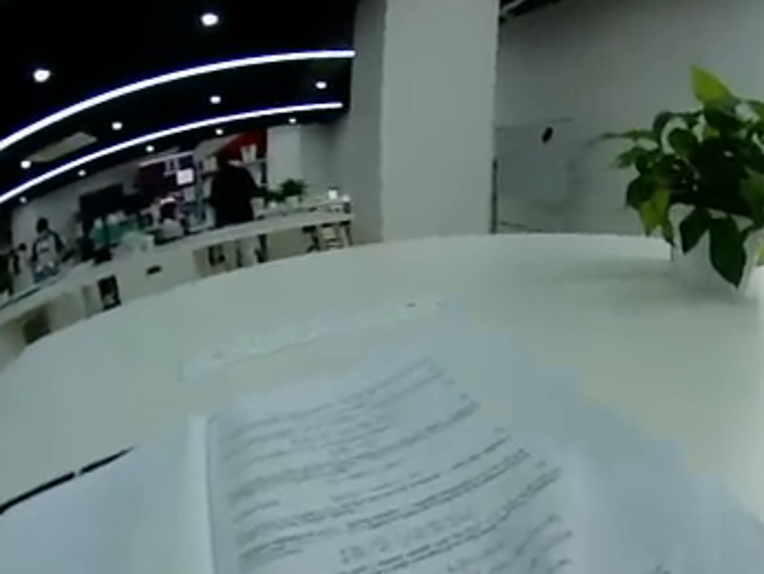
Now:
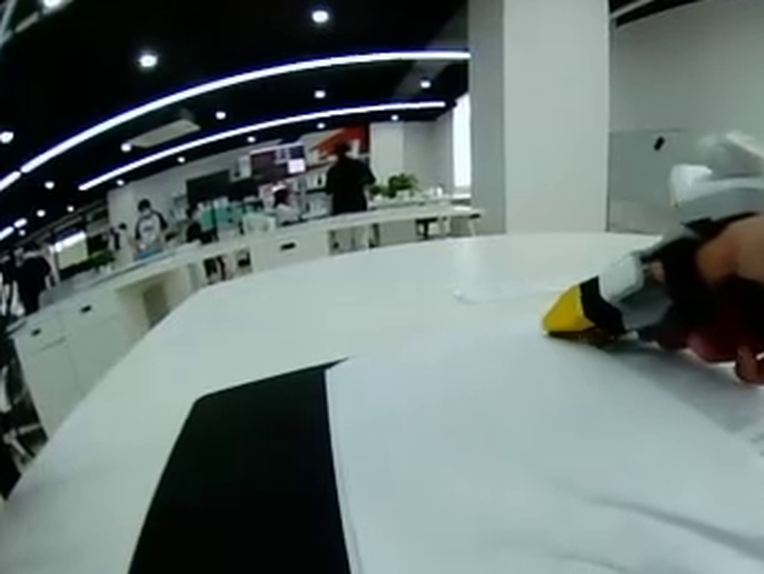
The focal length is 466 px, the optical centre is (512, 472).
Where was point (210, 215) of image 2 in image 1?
[103, 232]
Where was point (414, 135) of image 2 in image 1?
[311, 138]
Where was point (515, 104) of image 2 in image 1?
[395, 104]
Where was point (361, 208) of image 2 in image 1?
[247, 219]
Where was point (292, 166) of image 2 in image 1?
[181, 177]
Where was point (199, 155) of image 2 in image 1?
[99, 167]
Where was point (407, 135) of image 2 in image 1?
[304, 138]
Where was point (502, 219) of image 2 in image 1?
[378, 226]
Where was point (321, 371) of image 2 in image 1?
out of view
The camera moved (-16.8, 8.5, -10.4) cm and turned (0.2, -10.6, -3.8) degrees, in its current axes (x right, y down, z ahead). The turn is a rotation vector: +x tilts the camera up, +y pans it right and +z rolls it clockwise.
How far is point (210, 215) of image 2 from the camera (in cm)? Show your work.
In image 1: (103, 232)
Lens distortion: too large to triangulate
Estimated depth ≈ 400.5 cm
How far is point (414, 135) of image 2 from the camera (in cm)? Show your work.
In image 1: (311, 138)
Lens distortion: too large to triangulate
Estimated depth ≈ 545.3 cm
